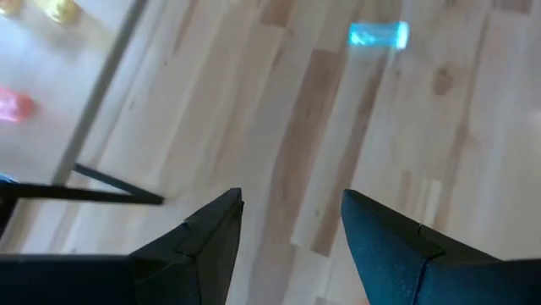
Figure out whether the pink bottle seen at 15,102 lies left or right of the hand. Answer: left
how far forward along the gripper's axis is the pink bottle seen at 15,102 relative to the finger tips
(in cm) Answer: 10.3
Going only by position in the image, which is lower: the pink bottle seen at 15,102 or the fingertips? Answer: the fingertips
